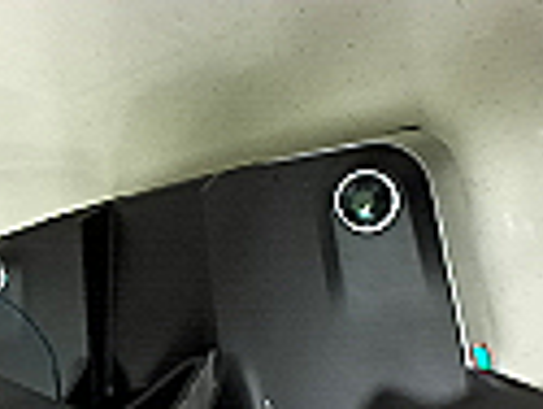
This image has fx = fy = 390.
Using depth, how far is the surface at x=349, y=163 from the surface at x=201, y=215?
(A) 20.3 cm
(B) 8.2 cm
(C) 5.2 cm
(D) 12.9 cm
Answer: (A) 20.3 cm
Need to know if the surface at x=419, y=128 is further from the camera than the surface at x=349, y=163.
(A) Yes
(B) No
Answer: (A) Yes
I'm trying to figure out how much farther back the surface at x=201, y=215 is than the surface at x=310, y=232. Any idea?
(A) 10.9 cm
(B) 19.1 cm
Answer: (A) 10.9 cm
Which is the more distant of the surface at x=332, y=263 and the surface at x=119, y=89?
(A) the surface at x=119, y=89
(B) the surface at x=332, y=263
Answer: (A) the surface at x=119, y=89
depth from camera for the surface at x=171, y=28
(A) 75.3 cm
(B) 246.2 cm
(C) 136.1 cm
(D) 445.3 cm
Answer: (A) 75.3 cm
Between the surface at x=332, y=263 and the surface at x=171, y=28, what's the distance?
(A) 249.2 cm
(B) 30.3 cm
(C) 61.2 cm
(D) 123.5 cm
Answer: (C) 61.2 cm
